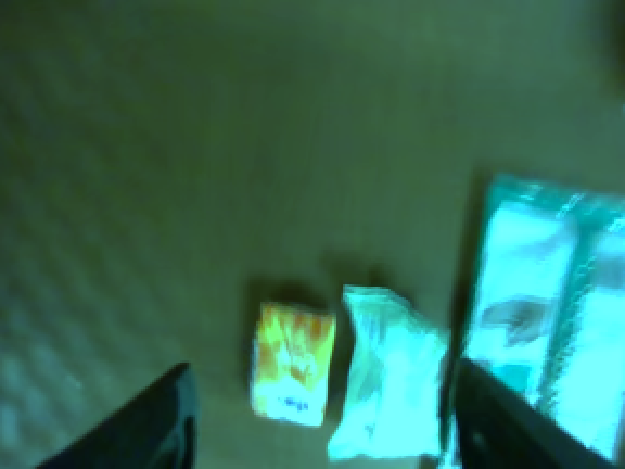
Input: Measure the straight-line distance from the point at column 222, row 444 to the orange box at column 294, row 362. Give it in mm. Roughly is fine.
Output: roughly 92 mm
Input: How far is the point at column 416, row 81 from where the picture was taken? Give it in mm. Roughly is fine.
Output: It's about 310 mm away.
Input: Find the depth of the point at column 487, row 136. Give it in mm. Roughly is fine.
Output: Roughly 312 mm from the viewpoint.
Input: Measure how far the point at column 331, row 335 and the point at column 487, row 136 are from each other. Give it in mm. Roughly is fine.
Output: roughly 187 mm
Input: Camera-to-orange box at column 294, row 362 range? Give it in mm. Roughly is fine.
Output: It's roughly 286 mm from the lens.
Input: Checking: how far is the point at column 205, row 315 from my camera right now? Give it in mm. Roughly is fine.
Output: Approximately 310 mm.
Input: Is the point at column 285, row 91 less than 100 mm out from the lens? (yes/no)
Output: No
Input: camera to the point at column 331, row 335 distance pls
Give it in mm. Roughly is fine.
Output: 284 mm from the camera.
